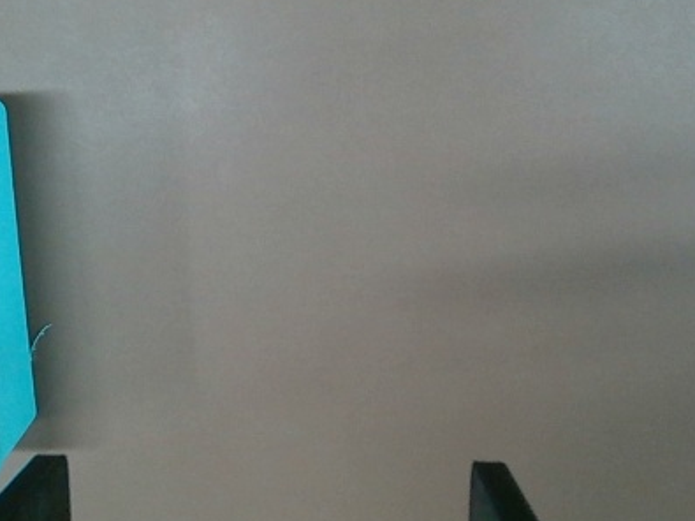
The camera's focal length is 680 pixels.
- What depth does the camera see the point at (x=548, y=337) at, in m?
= 0.626
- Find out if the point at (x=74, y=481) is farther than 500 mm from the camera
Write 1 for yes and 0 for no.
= 1
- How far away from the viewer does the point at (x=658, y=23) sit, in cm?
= 57.1
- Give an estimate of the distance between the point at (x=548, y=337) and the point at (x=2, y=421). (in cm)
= 48.3
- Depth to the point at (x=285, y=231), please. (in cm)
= 60.3
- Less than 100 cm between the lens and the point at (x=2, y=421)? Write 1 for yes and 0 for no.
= 1
